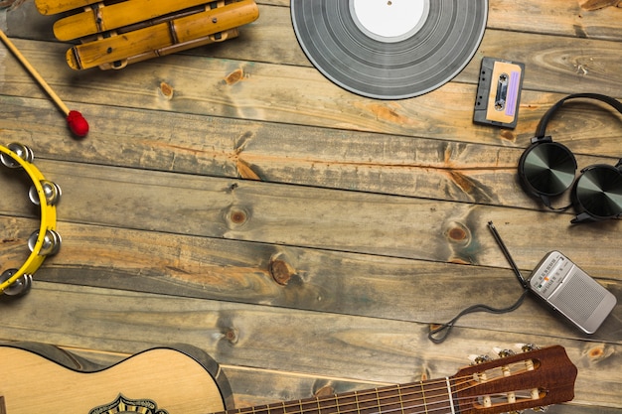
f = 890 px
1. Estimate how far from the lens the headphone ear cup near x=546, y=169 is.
1.32 m.
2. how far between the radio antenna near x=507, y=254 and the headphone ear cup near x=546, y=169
0.14 m.
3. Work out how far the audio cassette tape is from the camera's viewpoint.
1.35 m.
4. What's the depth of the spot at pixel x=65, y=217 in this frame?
1.34 m.
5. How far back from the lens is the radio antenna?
1.34 m.
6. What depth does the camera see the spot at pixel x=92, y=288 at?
1.33 m.
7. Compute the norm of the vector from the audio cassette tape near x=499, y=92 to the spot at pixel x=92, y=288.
0.68 m.
